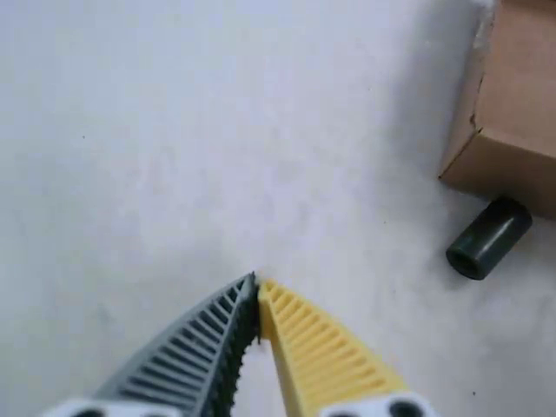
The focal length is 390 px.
- As seen in the photo, which lies farther from the camera: the spot at (191, 327) or the spot at (242, 181)? Format: JSON
- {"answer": "spot at (242, 181)"}
- Quick one: depth of the spot at (527, 198) (cm)? Format: JSON
- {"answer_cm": 17.7}
- Estimate, in the real 3D scene, the distance from the spot at (523, 50) to the spot at (191, 327). Use cm. Format: JSON
- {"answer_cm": 24.7}
- Compare the depth of the spot at (235, 250) and the spot at (523, 50); which is closer to the camera? Format: JSON
- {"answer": "spot at (235, 250)"}
- What distance separates the spot at (235, 250) from the spot at (242, 181) (cm)? Format: JSON
- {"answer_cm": 3.7}
